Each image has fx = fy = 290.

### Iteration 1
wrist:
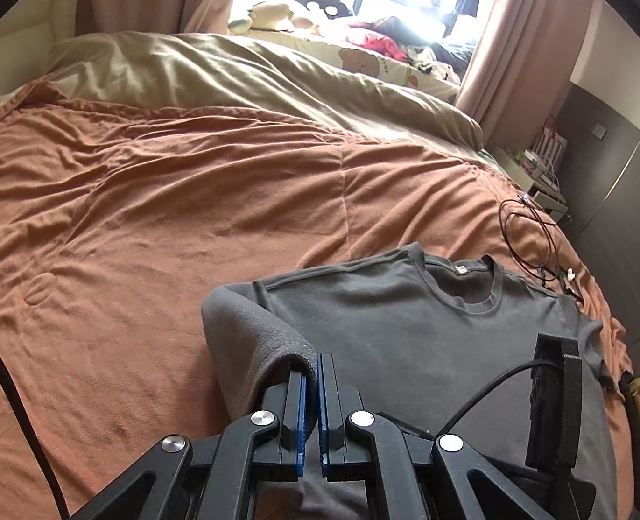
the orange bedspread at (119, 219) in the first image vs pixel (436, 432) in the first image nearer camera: pixel (436, 432) in the first image
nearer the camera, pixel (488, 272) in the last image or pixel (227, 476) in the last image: pixel (227, 476) in the last image

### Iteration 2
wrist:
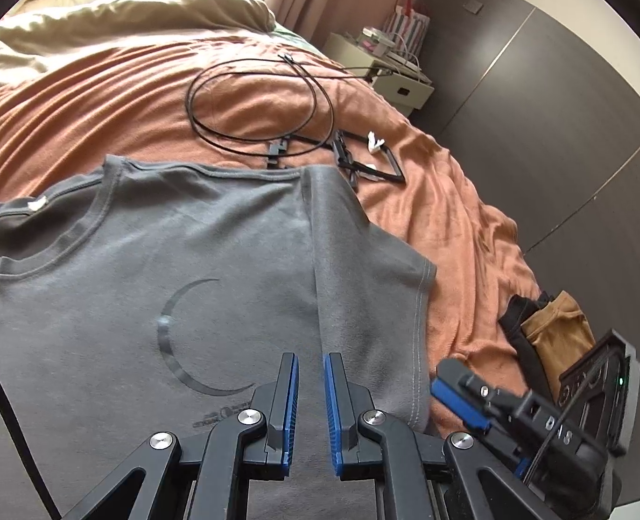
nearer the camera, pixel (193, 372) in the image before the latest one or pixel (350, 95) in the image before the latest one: pixel (193, 372) in the image before the latest one
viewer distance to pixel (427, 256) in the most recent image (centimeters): 32

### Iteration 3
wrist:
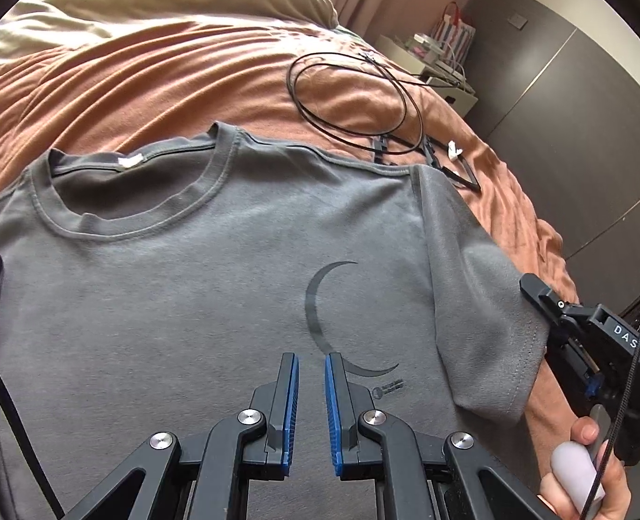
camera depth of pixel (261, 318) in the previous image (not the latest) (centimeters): 21

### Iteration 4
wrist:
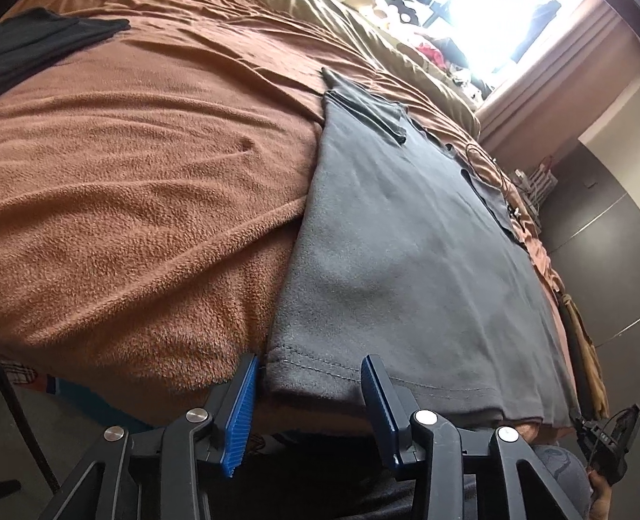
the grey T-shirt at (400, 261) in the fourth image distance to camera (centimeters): 19

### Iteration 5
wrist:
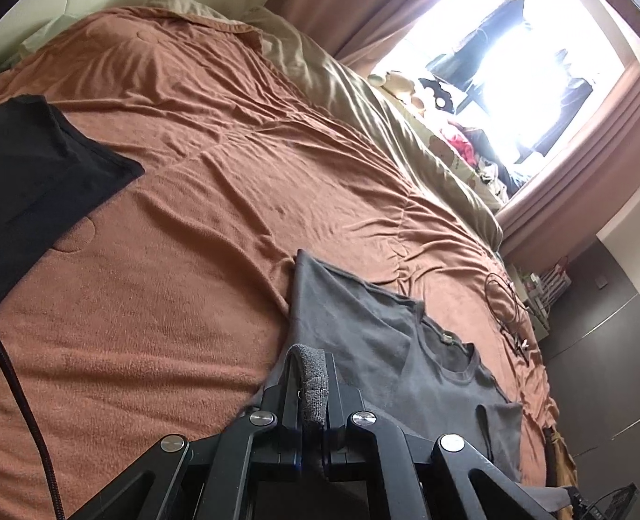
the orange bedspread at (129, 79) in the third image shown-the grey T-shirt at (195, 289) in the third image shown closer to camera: grey T-shirt

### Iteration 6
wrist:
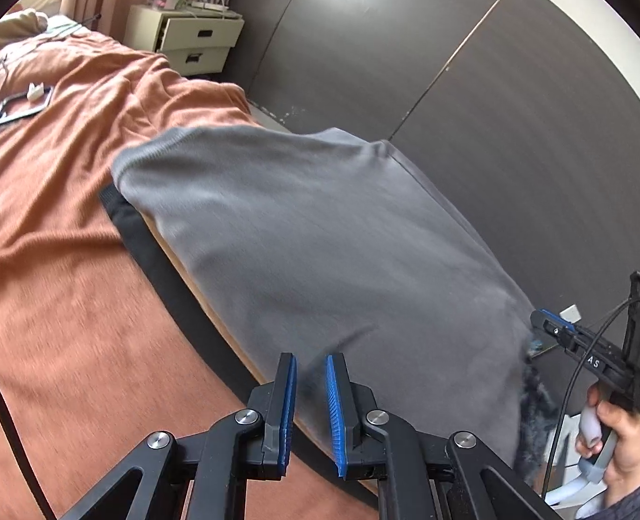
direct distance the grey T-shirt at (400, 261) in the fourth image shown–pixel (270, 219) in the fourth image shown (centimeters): 9
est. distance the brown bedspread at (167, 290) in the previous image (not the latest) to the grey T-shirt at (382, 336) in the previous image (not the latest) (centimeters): 25
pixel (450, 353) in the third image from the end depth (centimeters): 17
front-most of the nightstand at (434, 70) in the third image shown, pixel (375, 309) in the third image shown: pixel (375, 309) in the third image shown
